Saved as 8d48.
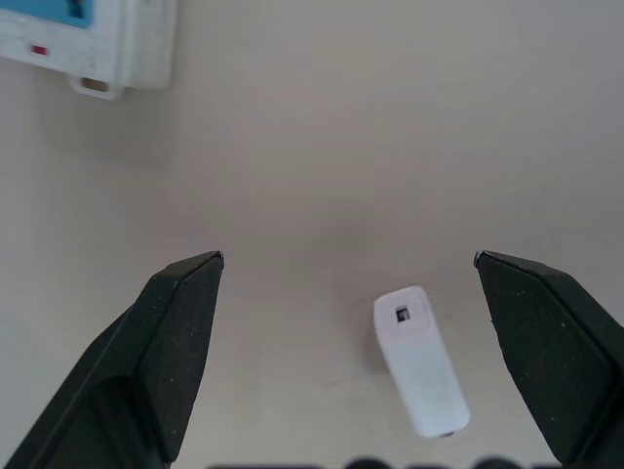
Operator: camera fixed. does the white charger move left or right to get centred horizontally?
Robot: left
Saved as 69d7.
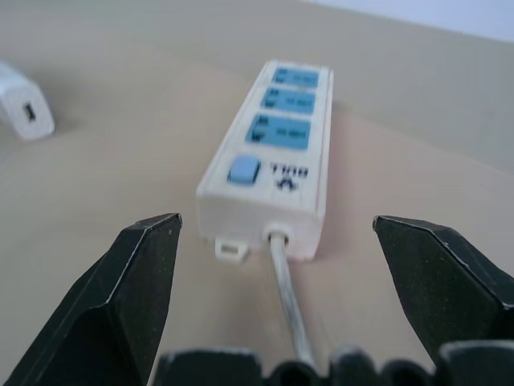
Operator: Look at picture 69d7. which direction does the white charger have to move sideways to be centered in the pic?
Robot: right
